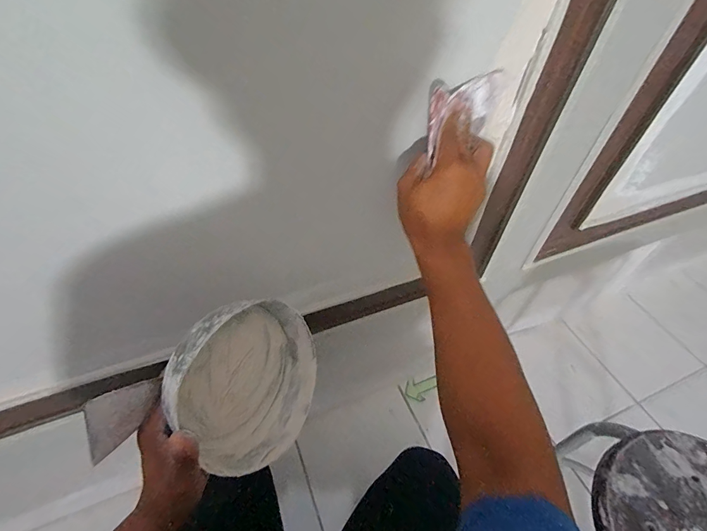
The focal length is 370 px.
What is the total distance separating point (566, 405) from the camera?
111.4cm

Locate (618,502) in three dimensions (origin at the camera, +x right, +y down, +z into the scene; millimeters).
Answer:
(316, 283, 444)

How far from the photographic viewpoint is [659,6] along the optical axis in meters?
0.43

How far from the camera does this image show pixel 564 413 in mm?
1108

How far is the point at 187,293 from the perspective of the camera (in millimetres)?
463

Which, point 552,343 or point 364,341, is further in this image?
point 552,343

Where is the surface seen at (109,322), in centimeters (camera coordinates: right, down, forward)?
(-29.1, 6.8, 44.4)

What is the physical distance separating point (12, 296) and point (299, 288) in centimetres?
31.6

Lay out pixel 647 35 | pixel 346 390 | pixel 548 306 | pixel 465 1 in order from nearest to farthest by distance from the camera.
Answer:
pixel 465 1 < pixel 647 35 < pixel 346 390 < pixel 548 306

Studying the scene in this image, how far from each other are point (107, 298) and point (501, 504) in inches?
17.63

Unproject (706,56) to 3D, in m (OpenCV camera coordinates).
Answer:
(0.497, -0.293, 0.525)

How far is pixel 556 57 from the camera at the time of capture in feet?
1.43

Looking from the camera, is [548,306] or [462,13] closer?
[462,13]

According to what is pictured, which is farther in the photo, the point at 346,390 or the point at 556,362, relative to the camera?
the point at 556,362

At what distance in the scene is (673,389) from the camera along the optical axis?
1.08 m

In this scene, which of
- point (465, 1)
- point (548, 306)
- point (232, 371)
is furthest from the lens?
point (548, 306)

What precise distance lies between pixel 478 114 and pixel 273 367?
39.2cm

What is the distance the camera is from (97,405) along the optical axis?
30.1 centimetres

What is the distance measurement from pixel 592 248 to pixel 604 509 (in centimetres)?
63.0

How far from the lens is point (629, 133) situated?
600mm

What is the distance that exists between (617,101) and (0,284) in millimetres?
775

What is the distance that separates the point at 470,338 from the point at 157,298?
366 mm

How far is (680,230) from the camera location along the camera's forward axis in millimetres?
1059
